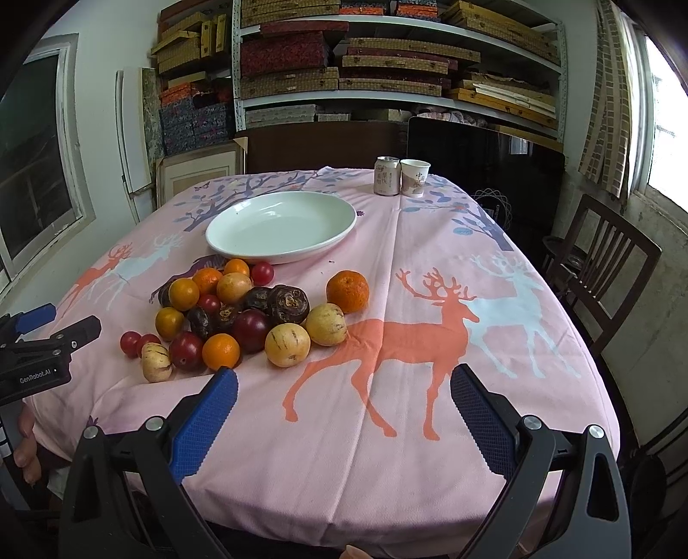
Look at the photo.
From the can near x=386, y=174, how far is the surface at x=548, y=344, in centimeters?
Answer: about 50.2 cm
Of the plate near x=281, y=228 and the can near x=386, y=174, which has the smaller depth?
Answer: the plate
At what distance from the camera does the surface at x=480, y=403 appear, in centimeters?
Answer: about 8.1 cm
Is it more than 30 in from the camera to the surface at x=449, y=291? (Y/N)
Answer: N
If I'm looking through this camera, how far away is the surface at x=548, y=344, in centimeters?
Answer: about 23.1 cm
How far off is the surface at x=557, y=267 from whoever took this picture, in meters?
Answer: about 0.725 m
